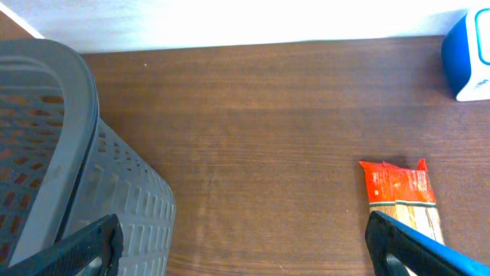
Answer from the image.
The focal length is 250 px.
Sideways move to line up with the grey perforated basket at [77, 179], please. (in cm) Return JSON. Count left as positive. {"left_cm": 9.6}
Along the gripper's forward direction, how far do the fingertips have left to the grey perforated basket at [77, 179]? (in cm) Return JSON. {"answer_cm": 4.6}
